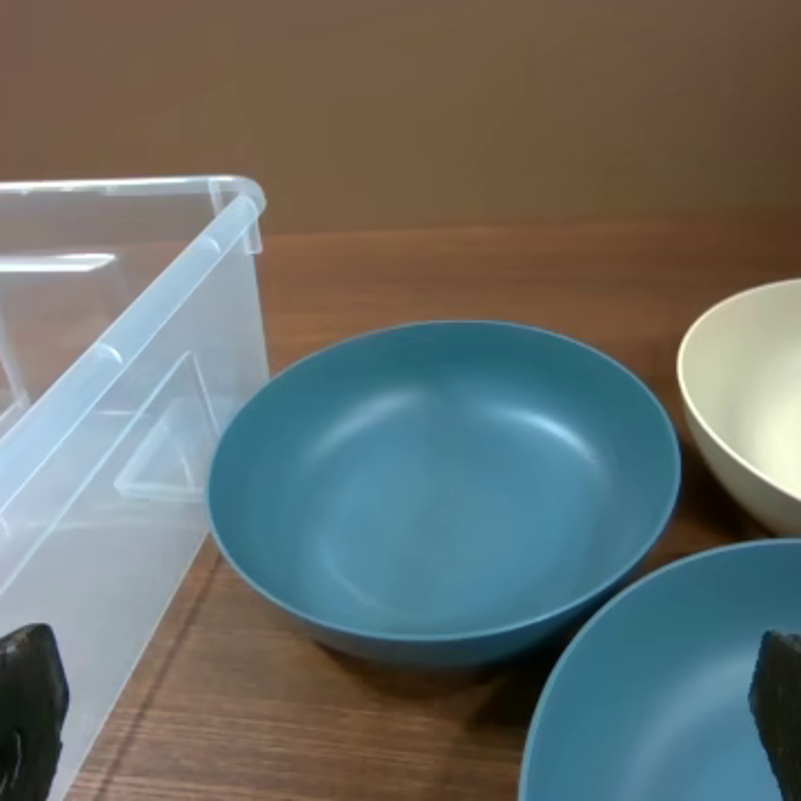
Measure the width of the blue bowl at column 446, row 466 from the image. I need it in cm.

19.0 cm

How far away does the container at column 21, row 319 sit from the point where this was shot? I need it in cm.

40.7 cm

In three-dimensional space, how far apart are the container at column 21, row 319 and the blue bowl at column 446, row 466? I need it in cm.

25.6 cm

